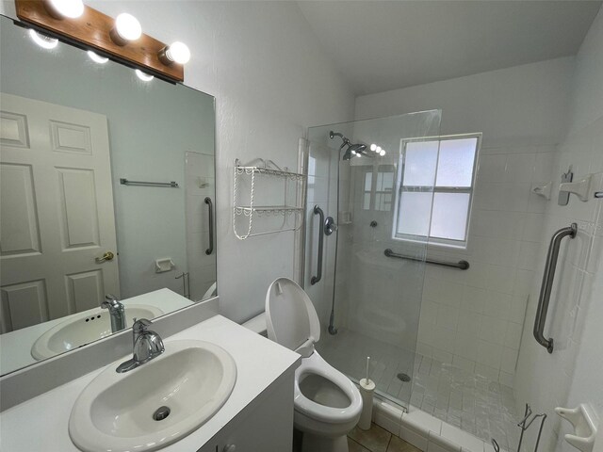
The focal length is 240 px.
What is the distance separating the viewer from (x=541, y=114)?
174cm

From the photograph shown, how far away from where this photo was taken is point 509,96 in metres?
1.84

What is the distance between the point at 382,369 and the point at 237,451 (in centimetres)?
154

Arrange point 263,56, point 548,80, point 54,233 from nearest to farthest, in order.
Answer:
point 54,233 → point 263,56 → point 548,80

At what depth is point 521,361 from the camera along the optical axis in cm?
182

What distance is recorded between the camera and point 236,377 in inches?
31.0

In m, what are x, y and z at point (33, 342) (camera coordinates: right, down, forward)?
(-0.82, 0.36, 0.72)

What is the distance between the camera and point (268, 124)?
56.8 inches

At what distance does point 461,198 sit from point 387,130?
0.95 m

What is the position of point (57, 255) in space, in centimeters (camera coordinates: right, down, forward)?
(-78, 9, 76)

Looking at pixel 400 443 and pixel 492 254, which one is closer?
pixel 400 443

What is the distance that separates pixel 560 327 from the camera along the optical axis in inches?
46.3

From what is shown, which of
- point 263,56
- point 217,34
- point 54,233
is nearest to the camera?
point 54,233

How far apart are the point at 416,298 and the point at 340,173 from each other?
1.19m

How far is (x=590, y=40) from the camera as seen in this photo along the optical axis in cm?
139

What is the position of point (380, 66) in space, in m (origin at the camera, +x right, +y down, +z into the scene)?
(0.65, -1.33, 1.96)

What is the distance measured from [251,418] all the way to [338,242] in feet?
5.17

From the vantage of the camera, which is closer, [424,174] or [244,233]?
[244,233]

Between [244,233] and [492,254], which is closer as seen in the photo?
[244,233]

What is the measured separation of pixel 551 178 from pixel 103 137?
268cm

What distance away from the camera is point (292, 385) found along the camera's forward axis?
89 centimetres

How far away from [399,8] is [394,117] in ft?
2.00

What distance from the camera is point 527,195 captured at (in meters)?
1.81
